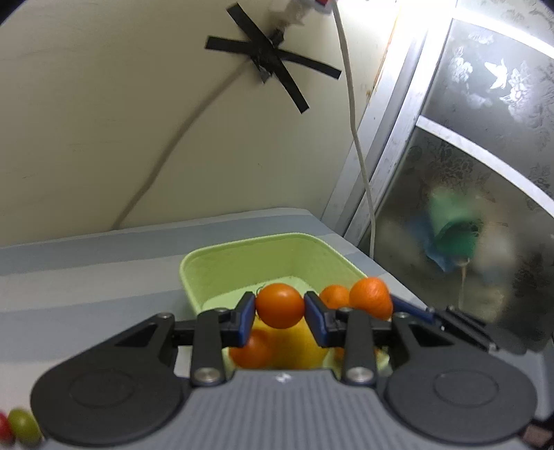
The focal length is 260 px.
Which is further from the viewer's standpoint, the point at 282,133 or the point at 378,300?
the point at 282,133

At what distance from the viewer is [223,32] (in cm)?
23.4

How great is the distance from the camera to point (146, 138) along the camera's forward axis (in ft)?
0.876

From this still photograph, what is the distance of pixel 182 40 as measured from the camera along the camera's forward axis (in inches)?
8.46

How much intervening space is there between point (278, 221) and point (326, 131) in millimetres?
188

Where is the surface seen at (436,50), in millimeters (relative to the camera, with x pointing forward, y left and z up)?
(340, -302, 371)

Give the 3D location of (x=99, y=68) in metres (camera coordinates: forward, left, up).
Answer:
(0.177, 0.199, 0.184)

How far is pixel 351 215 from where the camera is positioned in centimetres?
57.1

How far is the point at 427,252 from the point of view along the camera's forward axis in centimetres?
46.9

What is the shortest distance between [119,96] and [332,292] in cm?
32.1

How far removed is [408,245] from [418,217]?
6.4 centimetres

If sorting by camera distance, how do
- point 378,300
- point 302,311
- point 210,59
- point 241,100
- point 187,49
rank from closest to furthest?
point 302,311 → point 378,300 → point 187,49 → point 210,59 → point 241,100

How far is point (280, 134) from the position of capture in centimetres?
38.6

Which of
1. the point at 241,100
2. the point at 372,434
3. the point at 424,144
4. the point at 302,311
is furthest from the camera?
the point at 424,144

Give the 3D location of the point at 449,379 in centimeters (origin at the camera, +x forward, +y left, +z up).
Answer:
(4.6, -4.0, -3.5)

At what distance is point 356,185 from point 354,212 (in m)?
0.072

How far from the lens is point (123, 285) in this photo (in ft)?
0.751

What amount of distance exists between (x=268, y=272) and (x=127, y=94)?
0.884ft

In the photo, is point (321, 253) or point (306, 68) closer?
point (321, 253)

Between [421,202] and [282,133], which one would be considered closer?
[282,133]

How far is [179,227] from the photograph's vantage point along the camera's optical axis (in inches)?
13.92

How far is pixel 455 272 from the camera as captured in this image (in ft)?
1.394

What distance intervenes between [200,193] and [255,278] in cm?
16.5
